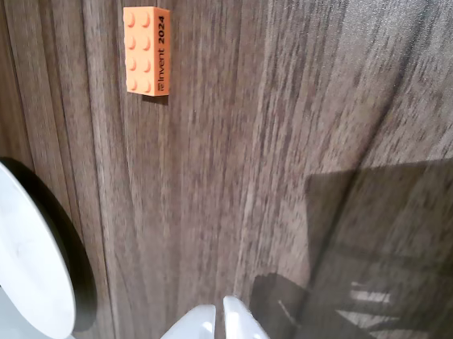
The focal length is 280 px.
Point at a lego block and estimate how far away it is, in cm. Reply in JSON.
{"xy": [146, 23], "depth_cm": 11.4}
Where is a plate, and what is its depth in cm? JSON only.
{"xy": [14, 238], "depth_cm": 30.8}
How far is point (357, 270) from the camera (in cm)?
10.6
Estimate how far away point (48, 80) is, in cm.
18.5
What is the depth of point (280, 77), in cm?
10.0
